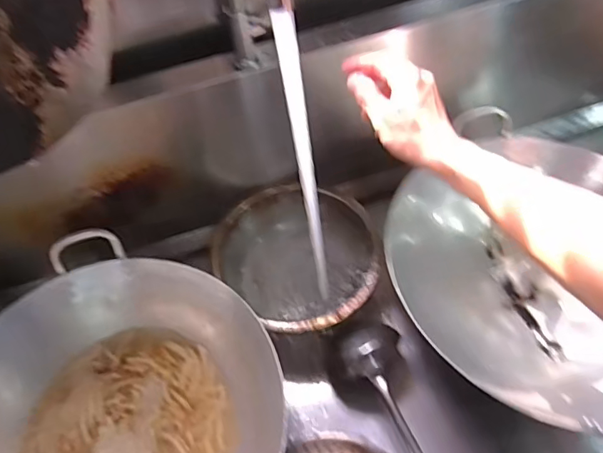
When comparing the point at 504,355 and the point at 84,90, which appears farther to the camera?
the point at 504,355

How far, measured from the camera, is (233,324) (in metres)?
0.772

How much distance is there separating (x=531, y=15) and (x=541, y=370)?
3.478 feet

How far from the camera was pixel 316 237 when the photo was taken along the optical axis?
0.669m

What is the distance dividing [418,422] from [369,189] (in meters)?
0.487

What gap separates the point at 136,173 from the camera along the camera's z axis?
0.790 meters

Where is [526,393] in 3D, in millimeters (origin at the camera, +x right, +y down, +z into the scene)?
(327, 243, 723)

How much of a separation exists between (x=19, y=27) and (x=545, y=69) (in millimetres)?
1396

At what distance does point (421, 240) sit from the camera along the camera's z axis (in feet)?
2.610

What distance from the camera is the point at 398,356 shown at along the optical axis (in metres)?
0.852

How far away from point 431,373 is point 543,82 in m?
1.017

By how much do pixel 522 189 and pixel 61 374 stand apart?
0.729m

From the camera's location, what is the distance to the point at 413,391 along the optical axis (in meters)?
0.838

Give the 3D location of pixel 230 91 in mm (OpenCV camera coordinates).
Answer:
(-144, -274, 1010)

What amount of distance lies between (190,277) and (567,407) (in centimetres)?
58.4

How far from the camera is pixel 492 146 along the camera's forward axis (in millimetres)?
909

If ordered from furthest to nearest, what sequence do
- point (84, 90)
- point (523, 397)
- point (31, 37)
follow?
point (523, 397)
point (84, 90)
point (31, 37)

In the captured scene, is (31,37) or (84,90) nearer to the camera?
(31,37)

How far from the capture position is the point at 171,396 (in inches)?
30.85

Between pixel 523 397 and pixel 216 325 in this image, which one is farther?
pixel 216 325

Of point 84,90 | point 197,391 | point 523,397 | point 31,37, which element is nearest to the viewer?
point 31,37

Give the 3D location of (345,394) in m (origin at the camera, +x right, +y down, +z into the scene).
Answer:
(0.073, 0.278, 0.826)

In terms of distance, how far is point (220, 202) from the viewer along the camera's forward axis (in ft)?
3.590
